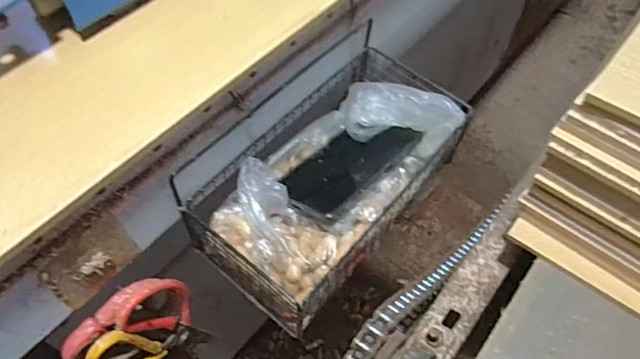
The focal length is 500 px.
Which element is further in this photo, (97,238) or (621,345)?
(621,345)

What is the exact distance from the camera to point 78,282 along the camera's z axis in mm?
369

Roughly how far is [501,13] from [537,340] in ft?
3.19

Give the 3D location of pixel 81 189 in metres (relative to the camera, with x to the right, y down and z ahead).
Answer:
(-0.150, 0.006, 0.316)

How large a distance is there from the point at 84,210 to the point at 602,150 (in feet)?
1.40

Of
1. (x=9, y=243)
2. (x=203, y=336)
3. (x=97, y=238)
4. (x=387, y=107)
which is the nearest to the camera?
(x=9, y=243)

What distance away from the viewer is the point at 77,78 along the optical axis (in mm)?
380

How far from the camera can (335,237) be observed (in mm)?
435

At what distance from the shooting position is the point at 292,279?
0.42 metres

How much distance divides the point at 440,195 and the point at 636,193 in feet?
3.19

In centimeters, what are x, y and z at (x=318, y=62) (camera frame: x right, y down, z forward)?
(-0.2, -10.9, 46.5)

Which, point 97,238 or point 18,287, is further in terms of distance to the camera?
point 97,238

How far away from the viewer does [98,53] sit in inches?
15.60

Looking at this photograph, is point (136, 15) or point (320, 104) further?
point (320, 104)

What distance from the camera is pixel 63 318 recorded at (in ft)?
1.24

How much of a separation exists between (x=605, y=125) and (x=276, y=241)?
298 millimetres

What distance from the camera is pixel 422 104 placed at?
45.7cm

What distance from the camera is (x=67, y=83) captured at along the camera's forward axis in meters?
0.38

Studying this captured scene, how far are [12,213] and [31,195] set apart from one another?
15mm

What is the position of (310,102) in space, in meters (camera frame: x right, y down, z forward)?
(-0.009, -0.075, 0.486)

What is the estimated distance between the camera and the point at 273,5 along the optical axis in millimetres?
426

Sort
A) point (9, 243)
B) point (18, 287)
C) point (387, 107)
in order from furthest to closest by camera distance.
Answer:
point (387, 107) > point (18, 287) > point (9, 243)

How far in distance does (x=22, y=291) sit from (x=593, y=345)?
0.49m
